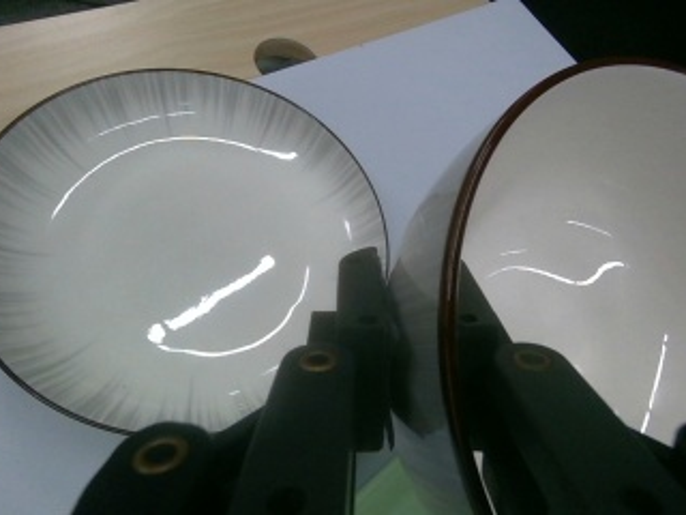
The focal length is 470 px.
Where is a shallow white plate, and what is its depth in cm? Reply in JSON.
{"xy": [168, 207], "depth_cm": 23.4}
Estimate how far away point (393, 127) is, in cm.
30.9
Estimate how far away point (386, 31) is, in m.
0.39
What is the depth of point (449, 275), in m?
0.07
